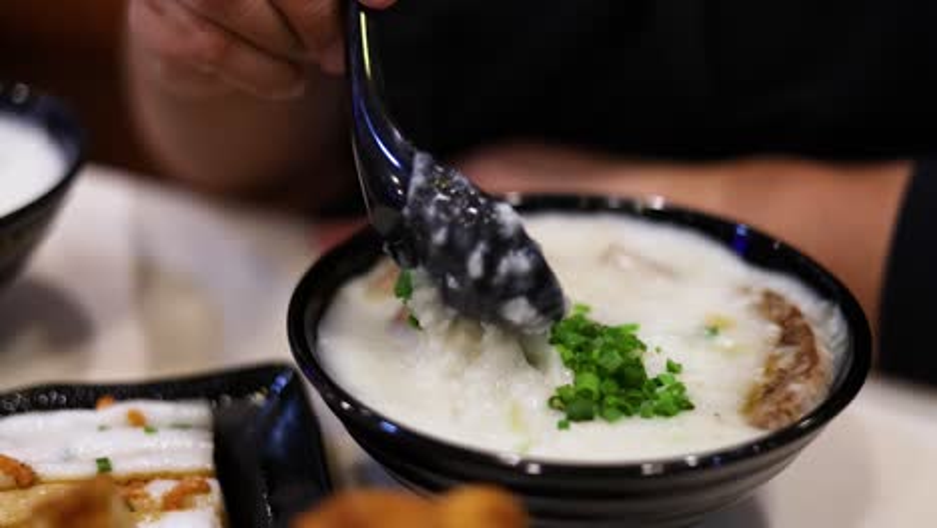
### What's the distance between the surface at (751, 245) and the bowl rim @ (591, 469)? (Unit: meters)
Roughly 0.16 m in a straight line.

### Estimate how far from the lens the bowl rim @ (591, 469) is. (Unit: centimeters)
45 cm.

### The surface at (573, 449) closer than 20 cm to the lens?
No.

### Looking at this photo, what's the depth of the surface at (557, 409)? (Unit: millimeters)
489 mm, roughly.

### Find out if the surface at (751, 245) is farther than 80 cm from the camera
No.

